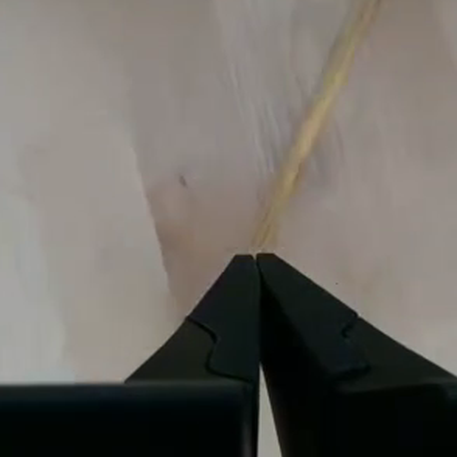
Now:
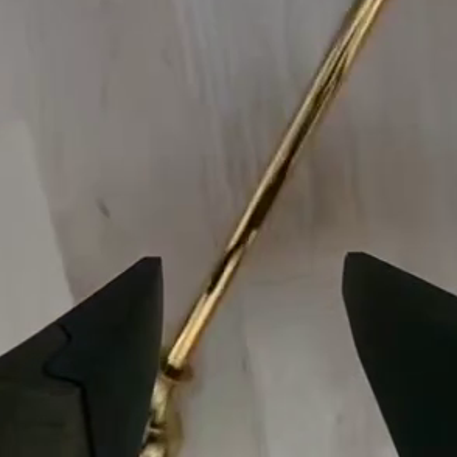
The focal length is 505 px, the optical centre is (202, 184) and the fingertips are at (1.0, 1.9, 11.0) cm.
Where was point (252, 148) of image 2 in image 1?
[279, 133]
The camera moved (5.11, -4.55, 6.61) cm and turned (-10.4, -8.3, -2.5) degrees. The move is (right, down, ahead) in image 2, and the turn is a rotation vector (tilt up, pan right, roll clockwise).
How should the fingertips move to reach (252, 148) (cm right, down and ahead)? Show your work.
Match in image 1: (279, 133)
Lens distortion: small
Without the rotation = (279, 133) rotated by (10.4, 8.3, 2.5) degrees = (365, 39)
Shift in x = 365 − 252 = 113 px
Pixels from centre = 365 − 202 = 163 px
Depth = (focal length × move right − pixels from centre × move ahead) / shift = (505 × 5.11 − 163 × 6.61) / 113 = (2580.55 − 1077.43) / 113 = 1503.12 / 113 = 13.3 cm
Right of the camera = (x − centre x) × depth / focal length = (252 − 202) × 13.3 / 505 = 1.3 cm
Down from the camera = (y − centre y) × depth / focal length = (148 − 184) × 13.3 / 505 = -0.9 cm
Offset = (right, down, depth) − fingertips = (1.3, -0.9, 13.3) − (1.0, 1.9, 11.0) = (0.3, -2.8, 2.3) cm
If I closed now, would that point be between the fingertips? no
